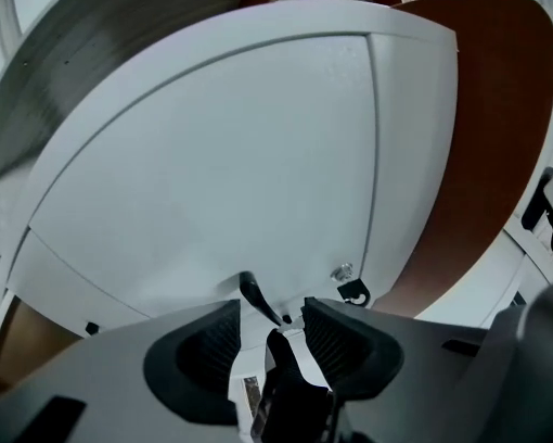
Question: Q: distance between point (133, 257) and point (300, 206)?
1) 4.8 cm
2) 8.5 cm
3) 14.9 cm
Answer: 2)

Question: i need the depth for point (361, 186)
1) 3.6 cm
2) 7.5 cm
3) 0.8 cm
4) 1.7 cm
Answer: 2)

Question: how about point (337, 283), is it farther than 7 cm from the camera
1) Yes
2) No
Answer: 1)

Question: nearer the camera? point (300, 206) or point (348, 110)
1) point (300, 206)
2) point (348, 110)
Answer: 2)

